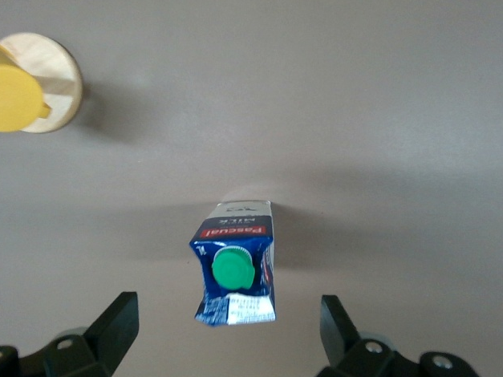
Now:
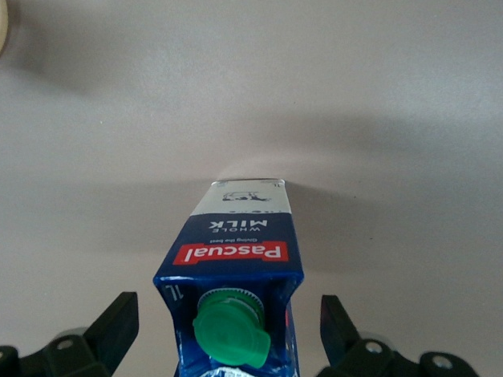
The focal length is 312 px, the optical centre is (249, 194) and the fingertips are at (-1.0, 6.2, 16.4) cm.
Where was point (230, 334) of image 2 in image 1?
[232, 271]
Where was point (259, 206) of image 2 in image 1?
[250, 212]
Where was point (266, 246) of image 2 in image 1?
[253, 228]
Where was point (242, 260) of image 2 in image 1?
[239, 234]
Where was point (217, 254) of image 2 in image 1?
[224, 232]
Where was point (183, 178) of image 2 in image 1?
[196, 201]
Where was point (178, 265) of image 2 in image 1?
[202, 237]
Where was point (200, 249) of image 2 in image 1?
[215, 230]
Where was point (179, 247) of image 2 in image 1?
[202, 230]
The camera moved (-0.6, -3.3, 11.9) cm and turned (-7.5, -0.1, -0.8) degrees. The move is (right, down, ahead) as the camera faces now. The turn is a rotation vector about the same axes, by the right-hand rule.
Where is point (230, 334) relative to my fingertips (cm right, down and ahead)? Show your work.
In image 1: (232, 271)
Lens distortion: small
With the camera's turn undone = (232, 271) rotated by (7.5, 0.1, 0.8) degrees = (232, 229)
Disparity in y = 229 - 334 = -105 px
Pixels from centre = 229 - 194 = 35 px
Depth = (focal length * move down - pixels from centre * move ahead) / disparity = (312 * (-3.3) - 35 * 11.9) / (-105) = (-1029.6 - 416.5) / (-105) = -1446.1 / (-105) = 13.8 cm
Right of the camera = (x - centre x) * depth / focal length = (230 - 249) * 13.8 / 312 = -0.8 cm
Down from the camera = (y - centre y) * depth / focal length = (334 - 194) * 13.8 / 312 = 6.2 cm
From the fingertips = (right, down, depth) - fingertips = (-0.8, 6.2, 13.8) - (-1.0, 6.2, 16.4) = (0.2, 0.0, -2.6) cm
If I closed now, would that point be between the fingertips? maybe
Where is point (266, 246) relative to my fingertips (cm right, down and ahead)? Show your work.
In image 1: (253, 228)
Lens distortion: small
With the camera's turn undone = (253, 228) rotated by (7.5, 0.1, 0.8) degrees = (253, 187)
Disparity in y = 187 - 246 = -59 px
Pixels from centre = 187 - 194 = -7 px
Depth = (focal length * move down - pixels from centre * move ahead) / disparity = (312 * (-3.3) - (-7) * 11.9) / (-59) = (-1029.6 - (-83.3)) / (-59) = -946.3 / (-59) = 16.0 cm
Right of the camera = (x - centre x) * depth / focal length = (266 - 249) * 16.0 / 312 = 0.9 cm
Down from the camera = (y - centre y) * depth / focal length = (246 - 194) * 16.0 / 312 = 2.7 cm
From the fingertips = (right, down, depth) - fingertips = (0.9, 2.7, 16.0) - (-1.0, 6.2, 16.4) = (1.9, -3.5, -0.4) cm
If I closed now, would that point be between the fingertips? no
